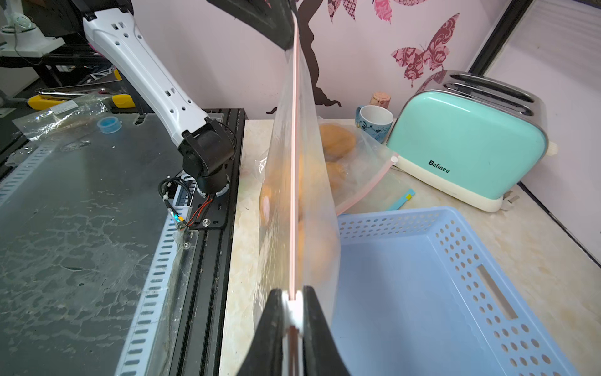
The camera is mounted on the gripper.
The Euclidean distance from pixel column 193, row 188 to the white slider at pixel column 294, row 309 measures 448 mm.
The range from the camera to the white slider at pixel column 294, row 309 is 84 mm.
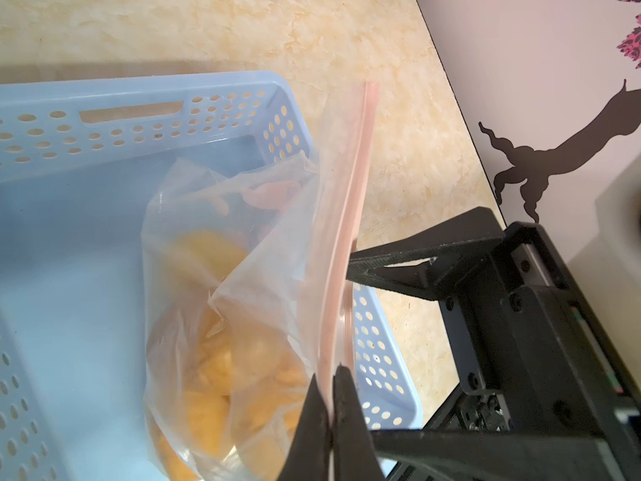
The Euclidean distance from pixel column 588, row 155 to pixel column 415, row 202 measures 352 mm.
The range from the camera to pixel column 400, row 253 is 141 mm.
